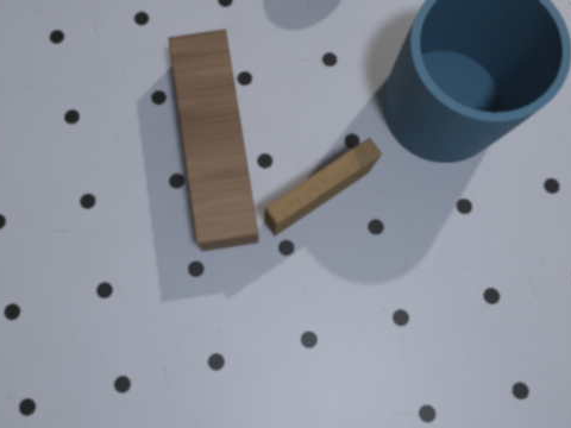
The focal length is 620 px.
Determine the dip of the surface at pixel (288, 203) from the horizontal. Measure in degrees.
0
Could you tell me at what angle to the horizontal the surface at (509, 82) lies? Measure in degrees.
88
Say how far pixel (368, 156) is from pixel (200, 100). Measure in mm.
93
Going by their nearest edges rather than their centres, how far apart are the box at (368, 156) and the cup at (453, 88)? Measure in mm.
23
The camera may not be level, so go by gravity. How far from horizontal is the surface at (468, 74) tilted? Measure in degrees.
0
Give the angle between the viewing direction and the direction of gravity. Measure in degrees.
11
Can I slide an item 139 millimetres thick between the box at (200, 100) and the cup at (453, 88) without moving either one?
no
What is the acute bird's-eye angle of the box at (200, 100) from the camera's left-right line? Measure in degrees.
81
